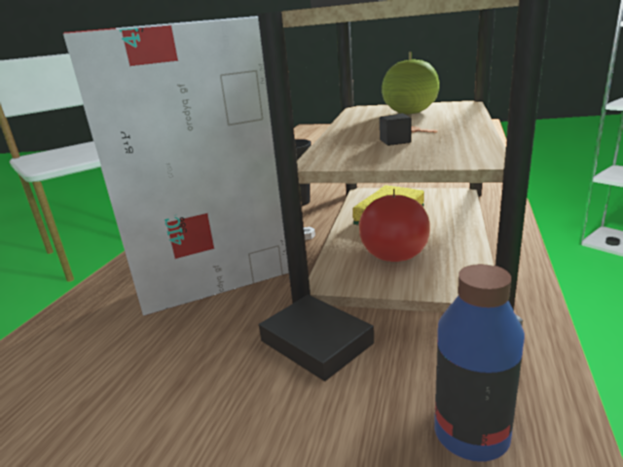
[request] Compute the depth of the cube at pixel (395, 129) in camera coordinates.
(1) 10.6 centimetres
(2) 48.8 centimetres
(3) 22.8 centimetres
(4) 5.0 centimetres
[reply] (2)
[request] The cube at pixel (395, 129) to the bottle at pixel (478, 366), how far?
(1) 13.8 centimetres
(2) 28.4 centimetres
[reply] (2)
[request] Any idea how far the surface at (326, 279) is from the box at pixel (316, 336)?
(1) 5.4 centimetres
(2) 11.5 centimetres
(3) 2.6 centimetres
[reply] (2)
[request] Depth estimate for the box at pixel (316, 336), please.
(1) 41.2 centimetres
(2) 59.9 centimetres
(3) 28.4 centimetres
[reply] (1)
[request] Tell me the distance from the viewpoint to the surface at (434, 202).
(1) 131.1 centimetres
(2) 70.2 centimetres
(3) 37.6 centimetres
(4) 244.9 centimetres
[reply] (2)
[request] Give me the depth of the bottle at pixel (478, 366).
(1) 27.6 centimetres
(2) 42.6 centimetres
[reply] (1)
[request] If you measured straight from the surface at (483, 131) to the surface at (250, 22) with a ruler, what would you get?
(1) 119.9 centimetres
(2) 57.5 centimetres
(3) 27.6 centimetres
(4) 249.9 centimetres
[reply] (3)
